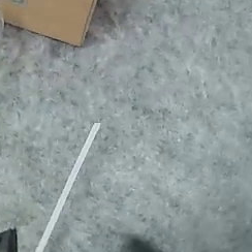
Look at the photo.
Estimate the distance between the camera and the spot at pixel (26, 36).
0.267 meters
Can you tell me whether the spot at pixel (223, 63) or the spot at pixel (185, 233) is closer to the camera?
the spot at pixel (185, 233)
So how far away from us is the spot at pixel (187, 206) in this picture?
0.247 meters
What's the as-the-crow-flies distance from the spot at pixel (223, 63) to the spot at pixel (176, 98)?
0.038 meters
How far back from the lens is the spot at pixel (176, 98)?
0.270 meters
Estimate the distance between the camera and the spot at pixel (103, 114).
0.258 meters
